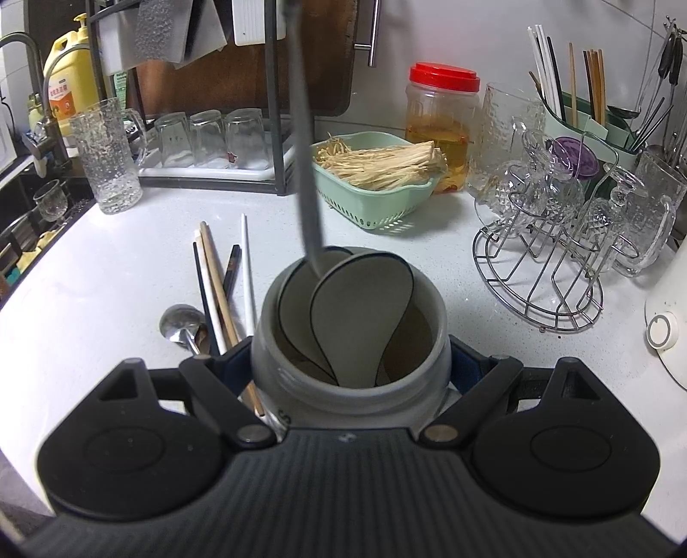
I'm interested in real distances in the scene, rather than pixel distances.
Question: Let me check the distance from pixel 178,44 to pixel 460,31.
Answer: 368 mm

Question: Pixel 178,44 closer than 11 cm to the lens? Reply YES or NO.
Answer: NO

